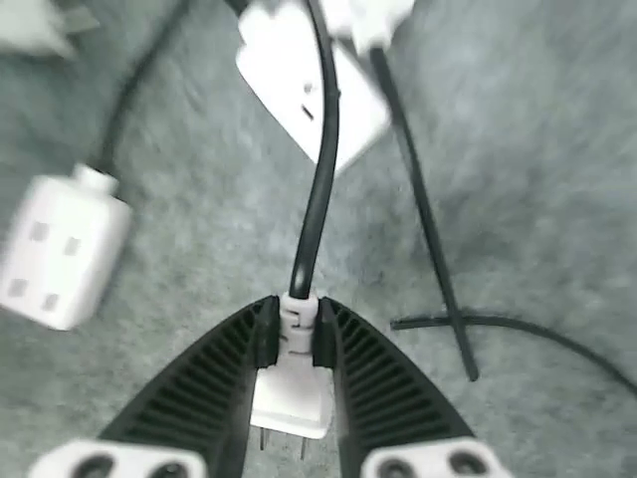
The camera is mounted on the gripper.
<question>Length of the straight line joining the spot at pixel (555, 432) and the spot at pixel (562, 421)? [mm]</question>
<answer>5 millimeters.</answer>
<question>distance from camera to the white outlet socket at (310, 90)? [mm]</question>
<answer>147 millimeters.</answer>
<question>The spot at pixel (618, 367) is how far from the camera? [mm]</question>
<answer>181 millimeters.</answer>
<question>From where this photo was taken, how far away is the spot at pixel (555, 432)? [mm]</question>
<answer>185 millimeters.</answer>
<question>How far does the white outlet socket at (310, 90) sit from the spot at pixel (557, 321)? [mm]</question>
<answer>130 millimeters.</answer>
<question>How long would a straight line from the spot at pixel (618, 367) to the spot at pixel (616, 225) be? [mm]</question>
<answer>58 millimeters.</answer>
